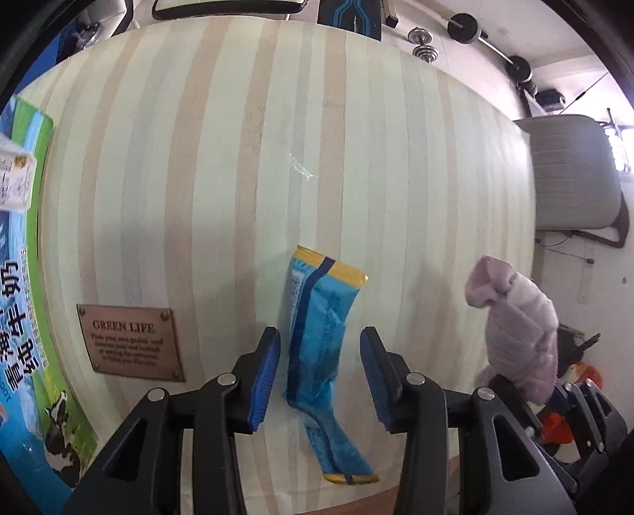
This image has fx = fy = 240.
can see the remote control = no
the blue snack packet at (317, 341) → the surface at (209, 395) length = 2.1 in
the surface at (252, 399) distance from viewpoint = 2.6 in
